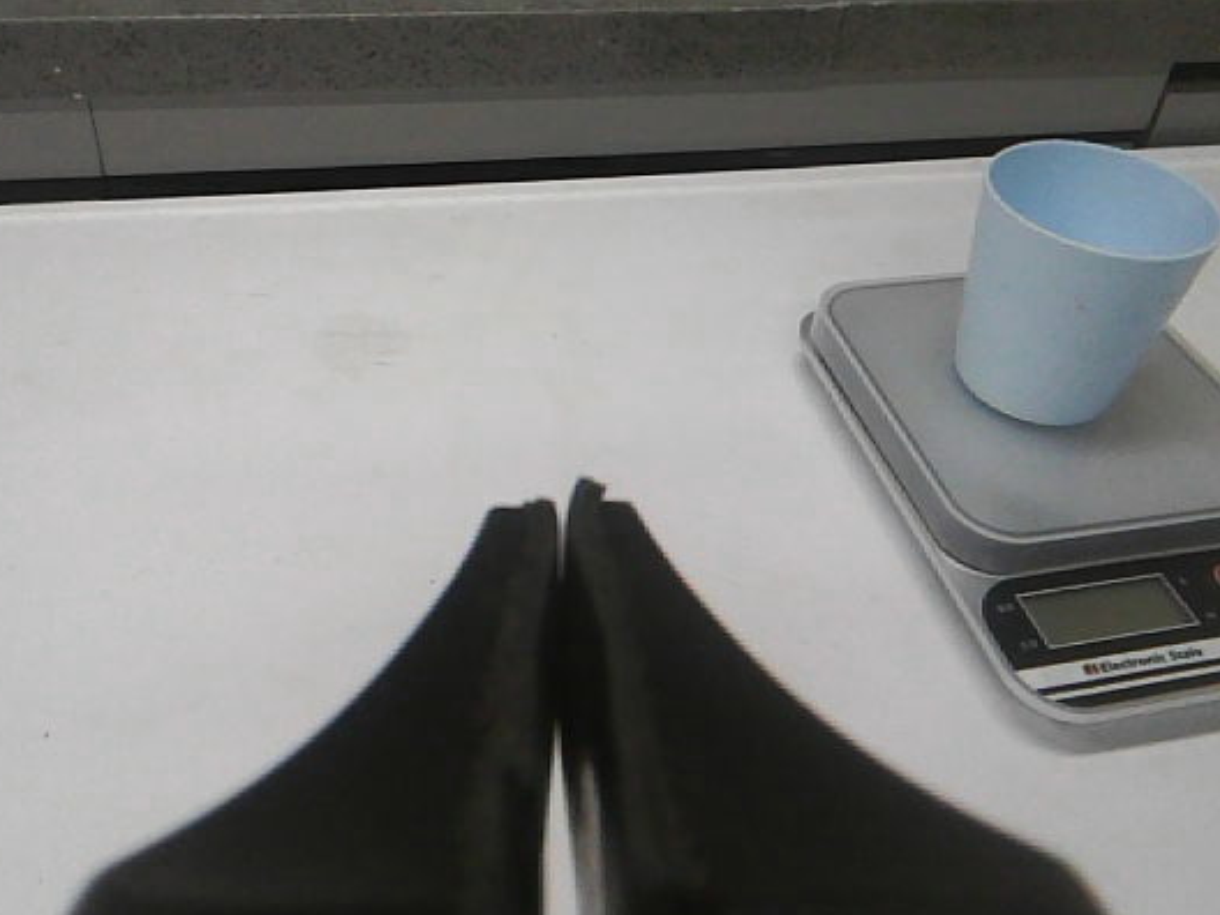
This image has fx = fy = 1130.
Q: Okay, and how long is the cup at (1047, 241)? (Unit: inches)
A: 3.9
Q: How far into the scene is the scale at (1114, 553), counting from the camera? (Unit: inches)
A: 15.1
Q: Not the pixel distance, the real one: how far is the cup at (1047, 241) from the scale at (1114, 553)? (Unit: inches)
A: 4.3
